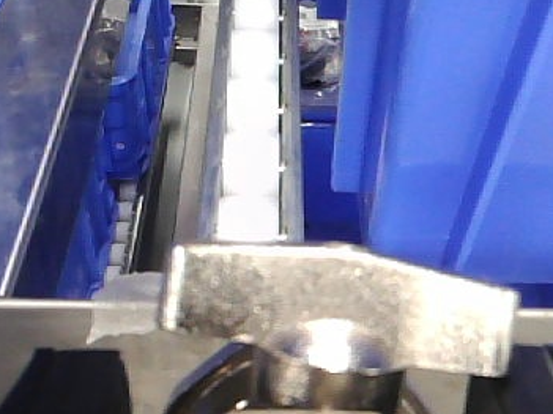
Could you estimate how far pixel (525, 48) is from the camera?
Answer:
20.4 cm
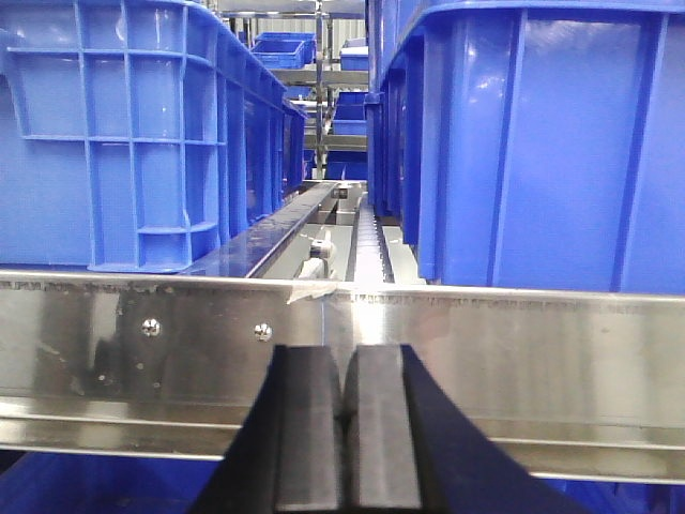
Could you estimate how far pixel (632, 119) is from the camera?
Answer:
27.2 cm
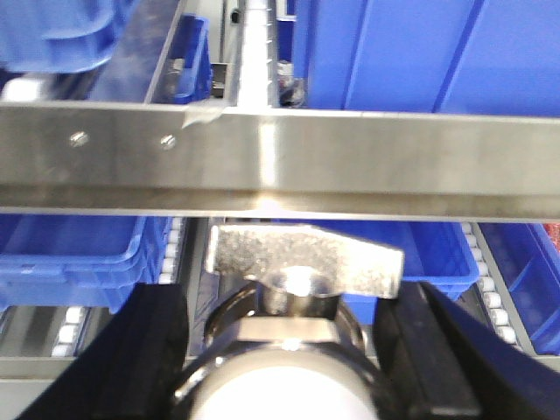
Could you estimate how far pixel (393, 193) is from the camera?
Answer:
33.6 cm
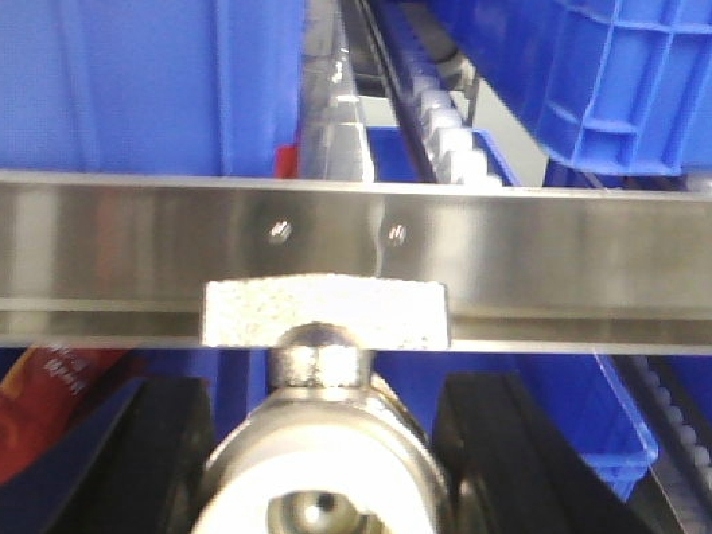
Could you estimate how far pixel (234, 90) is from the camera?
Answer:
31.7 cm
